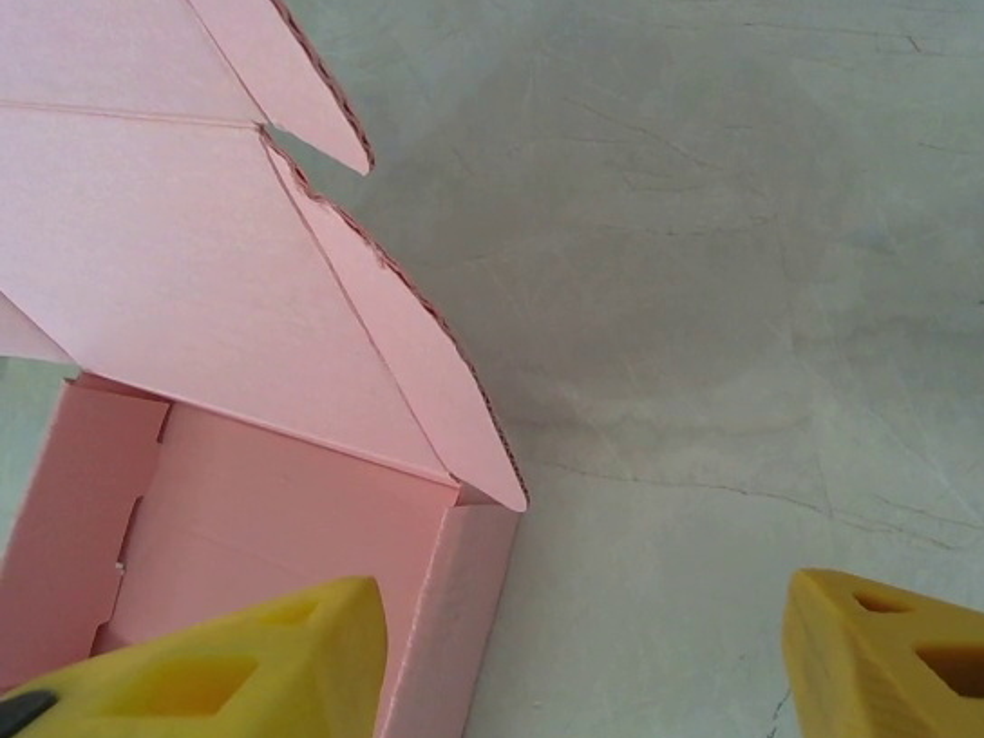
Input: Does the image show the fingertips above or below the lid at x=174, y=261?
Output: Below
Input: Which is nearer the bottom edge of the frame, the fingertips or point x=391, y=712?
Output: Point x=391, y=712
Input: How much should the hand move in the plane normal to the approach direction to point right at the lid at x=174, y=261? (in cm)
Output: 8.8 centimetres to the left, 2.1 centimetres up
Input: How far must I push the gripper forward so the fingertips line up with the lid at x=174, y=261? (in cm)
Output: 7.8 centimetres
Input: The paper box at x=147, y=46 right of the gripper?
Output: No
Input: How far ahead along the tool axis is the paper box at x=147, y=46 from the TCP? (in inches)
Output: 1.5 inches
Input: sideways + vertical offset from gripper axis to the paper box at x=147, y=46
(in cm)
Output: 6.1 centimetres to the left, 6.7 centimetres up
